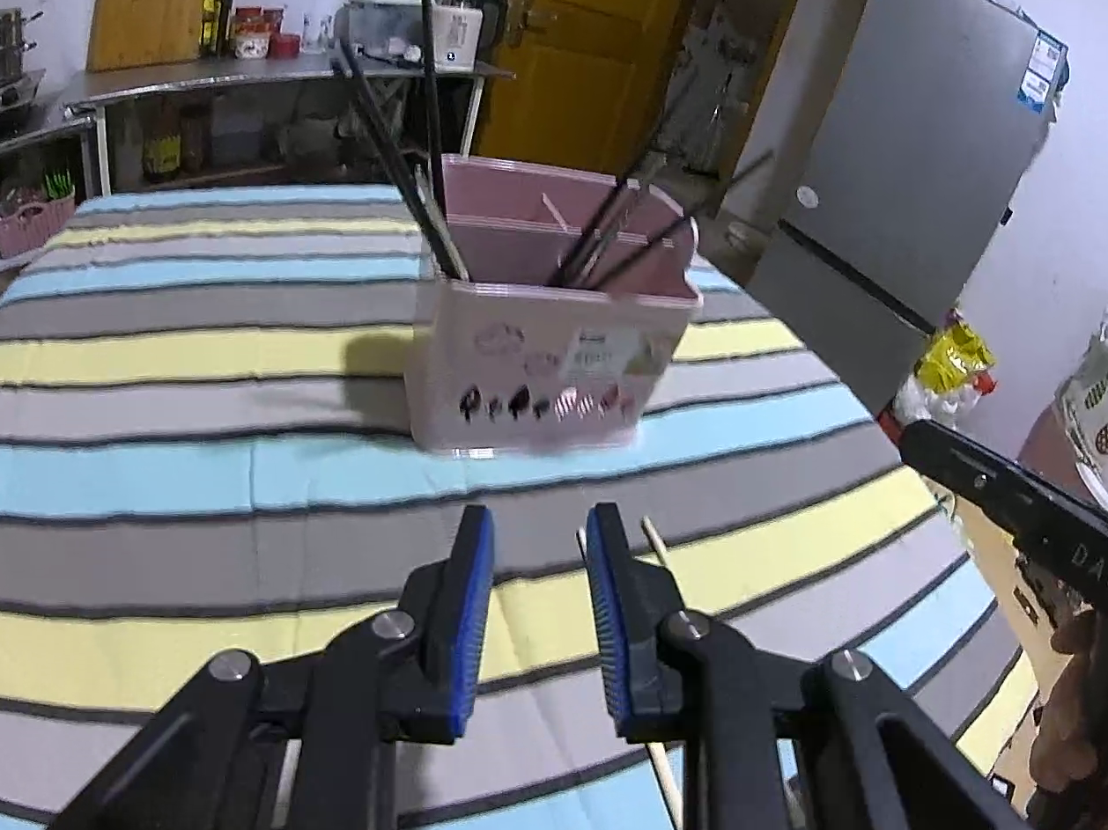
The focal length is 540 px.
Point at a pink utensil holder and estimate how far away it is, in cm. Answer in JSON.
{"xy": [517, 362], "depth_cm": 27.7}
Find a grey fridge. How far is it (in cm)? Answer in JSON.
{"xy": [933, 128], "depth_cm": 84.1}
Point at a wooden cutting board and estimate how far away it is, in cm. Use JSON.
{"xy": [145, 20], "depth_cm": 87.8}
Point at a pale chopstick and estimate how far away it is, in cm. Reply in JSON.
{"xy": [664, 775], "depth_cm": 18.7}
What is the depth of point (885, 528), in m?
0.332
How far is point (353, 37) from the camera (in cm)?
130.5
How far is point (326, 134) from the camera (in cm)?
140.0
